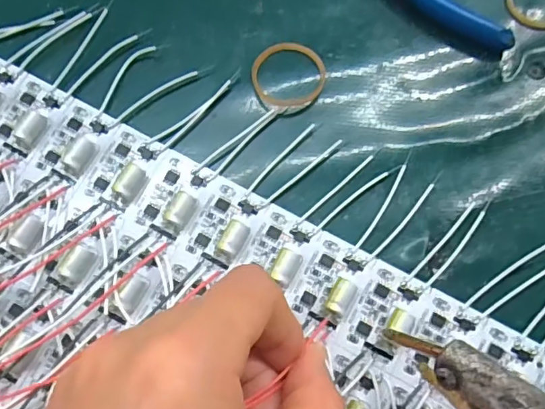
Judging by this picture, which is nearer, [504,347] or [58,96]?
[504,347]

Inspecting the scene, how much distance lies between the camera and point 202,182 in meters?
0.205

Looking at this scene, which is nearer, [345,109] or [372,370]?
[372,370]

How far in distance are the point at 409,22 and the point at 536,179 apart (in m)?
0.084

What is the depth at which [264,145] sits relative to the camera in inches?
8.35

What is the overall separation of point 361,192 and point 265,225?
0.040m

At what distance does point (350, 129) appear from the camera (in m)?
0.213

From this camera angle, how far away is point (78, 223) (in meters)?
0.197

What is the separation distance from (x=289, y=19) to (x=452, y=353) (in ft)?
0.491

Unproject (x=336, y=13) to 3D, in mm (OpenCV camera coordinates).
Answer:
(28, -82, 225)

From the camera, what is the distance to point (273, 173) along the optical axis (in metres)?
0.207

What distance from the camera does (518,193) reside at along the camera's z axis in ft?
0.680

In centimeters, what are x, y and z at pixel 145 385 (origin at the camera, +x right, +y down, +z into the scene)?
(-2.8, 4.0, 11.7)

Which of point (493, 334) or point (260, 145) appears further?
point (260, 145)

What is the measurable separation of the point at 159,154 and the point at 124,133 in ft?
0.057

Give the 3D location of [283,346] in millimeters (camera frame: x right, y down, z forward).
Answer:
(4, 45, 166)

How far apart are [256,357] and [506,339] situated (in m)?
0.093

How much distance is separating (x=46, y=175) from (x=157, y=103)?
0.169ft

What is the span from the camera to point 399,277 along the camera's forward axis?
19.6 centimetres

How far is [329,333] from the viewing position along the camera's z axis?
0.626ft

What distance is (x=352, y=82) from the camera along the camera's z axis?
0.716ft
